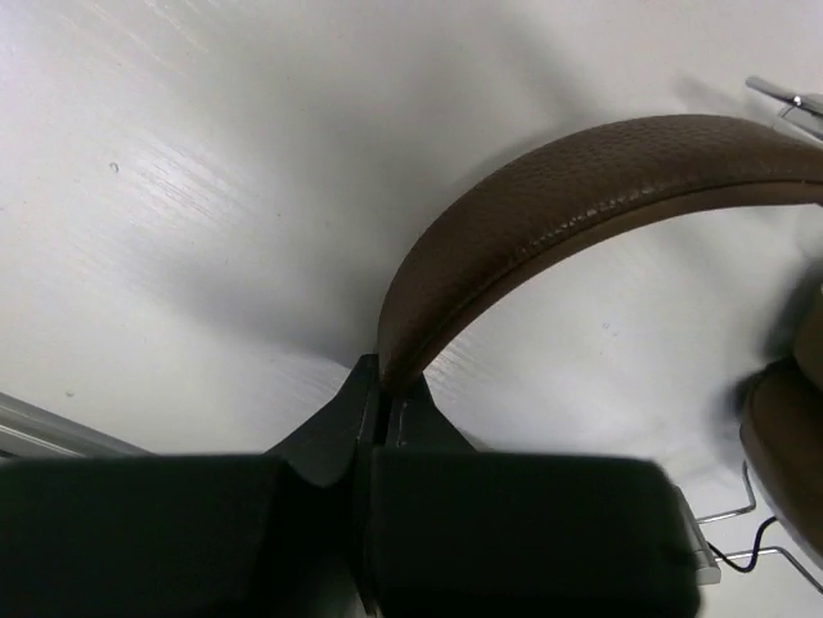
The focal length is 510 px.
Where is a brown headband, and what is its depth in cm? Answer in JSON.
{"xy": [605, 180], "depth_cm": 9.1}
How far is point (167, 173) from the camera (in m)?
0.113
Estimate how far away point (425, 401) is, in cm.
10.8
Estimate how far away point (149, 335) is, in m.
0.135
